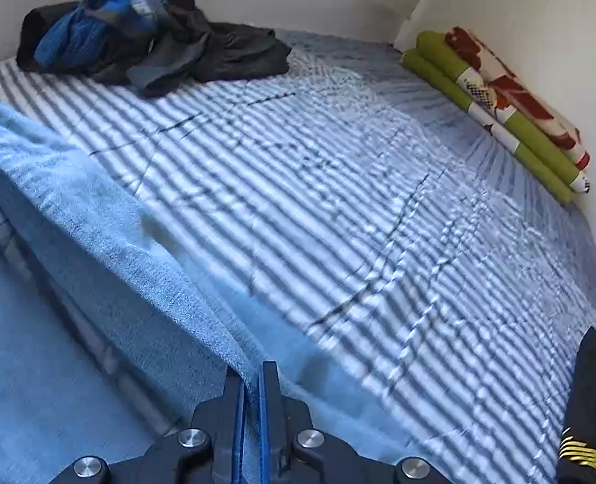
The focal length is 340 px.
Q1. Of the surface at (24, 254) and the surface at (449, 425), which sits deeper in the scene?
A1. The surface at (449, 425).

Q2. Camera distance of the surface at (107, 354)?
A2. ~0.164 m.

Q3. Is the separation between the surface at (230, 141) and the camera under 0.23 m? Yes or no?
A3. No.

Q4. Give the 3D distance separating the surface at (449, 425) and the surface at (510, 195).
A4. ~0.655 m.

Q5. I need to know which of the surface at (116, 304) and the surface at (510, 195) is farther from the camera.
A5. The surface at (510, 195).

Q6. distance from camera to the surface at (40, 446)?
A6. ~0.116 m.

